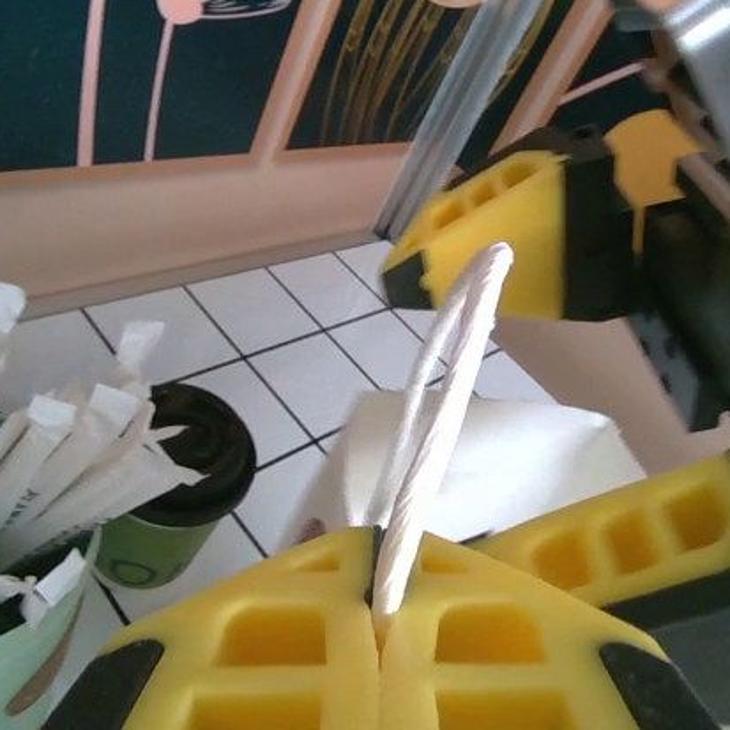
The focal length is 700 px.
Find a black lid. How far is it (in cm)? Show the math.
Pixel: (216, 442)
Edges: (187, 526), (209, 393)
Size in the image = sqrt((209 - 187)**2 + (526 - 393)**2) = 135 px
True size ~ 7.6 cm
Depth = focal length * true size / size in the image = 700 * 7.6 / 135 = 39.4 cm
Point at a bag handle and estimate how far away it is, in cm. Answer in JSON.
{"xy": [400, 552], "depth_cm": 7.4}
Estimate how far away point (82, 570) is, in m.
0.21
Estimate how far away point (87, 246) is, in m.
0.59
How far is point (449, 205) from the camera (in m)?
0.21
